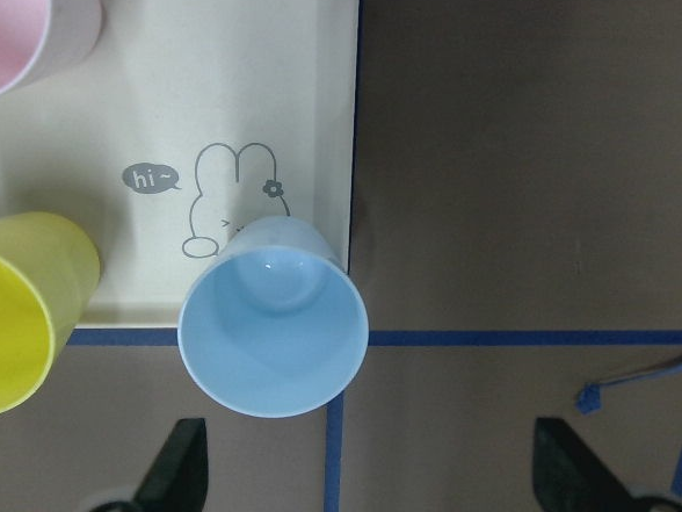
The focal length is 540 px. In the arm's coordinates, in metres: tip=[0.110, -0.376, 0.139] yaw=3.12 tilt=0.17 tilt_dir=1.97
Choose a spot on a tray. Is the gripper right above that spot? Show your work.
Tray: at (251, 93)
Going straight down, the gripper lands at: (353, 333)
Error right in the picture ≈ -0.042 m
Error up in the picture ≈ 0.096 m
Picture right, in the arm's axes = (cos(yaw), sin(yaw)) = (cos(3.12), sin(3.12)) = (-1.000, 0.022)
Picture up, in the arm's axes = (-sin(yaw), cos(yaw)) = (-0.022, -1.000)
Move = error right * picture right + error up * picture up = -0.042 * (-1.000, 0.022) + 0.096 * (-0.022, -1.000) = (0.040, -0.097) m
Goal = tip + move = (0.110, -0.376) + (0.040, -0.097) = (0.150, -0.473) m
Length of the move = sqrt(0.040^2 + (-0.097)^2) = 0.105 m
Lined up (within 0.02 m)? 0.105 >= 0.02, so no
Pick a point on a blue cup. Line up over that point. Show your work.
Blue cup: at (274, 321)
Going straight down, the gripper lands at: (353, 333)
Error right in the picture ≈ -0.037 m
Error up in the picture ≈ -0.021 m (as if seen from straight overhead; perspective puts the point's pixel above the landing spot)
Picture right, in the arm's axes = (cos(yaw), sin(yaw)) = (cos(3.12), sin(3.12)) = (-1.000, 0.022)
Picture up, in the arm's axes = (-sin(yaw), cos(yaw)) = (-0.022, -1.000)
Move = error right * picture right + error up * picture up = -0.037 * (-1.000, 0.022) + (-0.021) * (-0.022, -1.000) = (0.037, 0.020) m
Goal = tip + move = (0.110, -0.376) + (0.037, 0.020) = (0.147, -0.356) m
Length of the move = sqrt(0.037^2 + 0.020^2) = 0.042 m
Already lined up (within 0.02 m)? 0.042 >= 0.02, so no
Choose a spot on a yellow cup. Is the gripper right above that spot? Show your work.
Yellow cup: at (12, 316)
Going straight down, the gripper lands at: (353, 333)
Error right in the picture ≈ -0.163 m
Error up in the picture ≈ -0.006 m (as if seen from straight overhead; perspective puts the point's pixel above the landing spot)
Picture right, in the arm's axes = (cos(yaw), sin(yaw)) = (cos(3.12), sin(3.12)) = (-1.000, 0.022)
Picture up, in the arm's axes = (-sin(yaw), cos(yaw)) = (-0.022, -1.000)
Move = error right * picture right + error up * picture up = -0.163 * (-1.000, 0.022) + (-0.006) * (-0.022, -1.000) = (0.163, 0.002) m
Goal = tip + move = (0.110, -0.376) + (0.163, 0.002) = (0.273, -0.374) m
Length of the move = sqrt(0.163^2 + 0.002^2) = 0.163 m
Lined up (within 0.02 m)? 0.163 >= 0.02, so no
